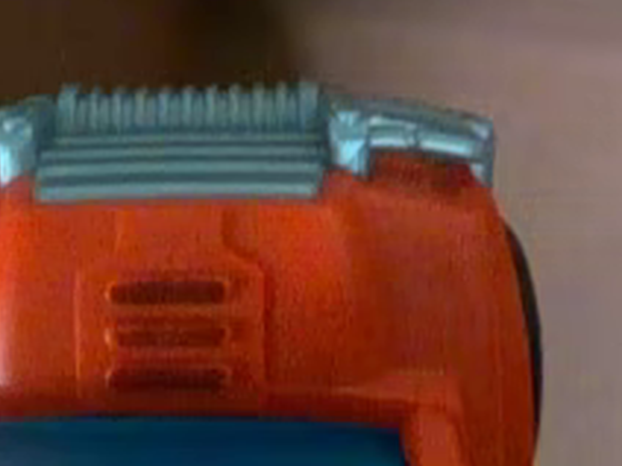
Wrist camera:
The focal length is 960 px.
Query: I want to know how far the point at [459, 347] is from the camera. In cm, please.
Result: Estimated at 8.1 centimeters.
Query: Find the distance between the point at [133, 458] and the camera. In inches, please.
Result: Looks like 2.7 inches.
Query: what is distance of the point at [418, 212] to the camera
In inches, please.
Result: It's roughly 3.3 inches from the lens.
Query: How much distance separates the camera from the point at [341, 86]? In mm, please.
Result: Roughly 167 millimeters.
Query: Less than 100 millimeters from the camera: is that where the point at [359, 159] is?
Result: yes
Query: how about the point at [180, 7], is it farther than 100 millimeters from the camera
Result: yes
